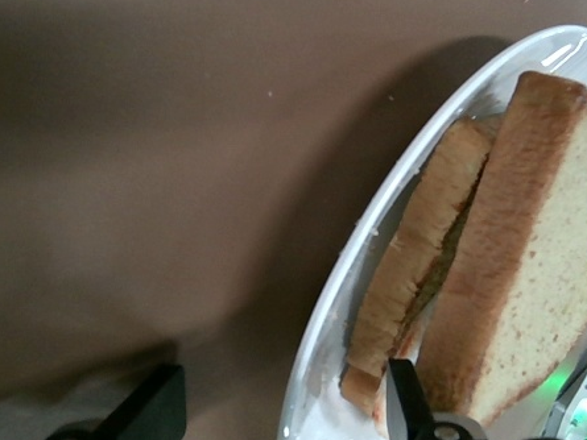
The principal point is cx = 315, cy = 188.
> hey, could you tell me where the bread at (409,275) is compared to the gripper's fingertips? i'd like x, y, z in centimetres, with the camera's axes being x right, y up, z forward.
(4.0, 3.4, -0.1)
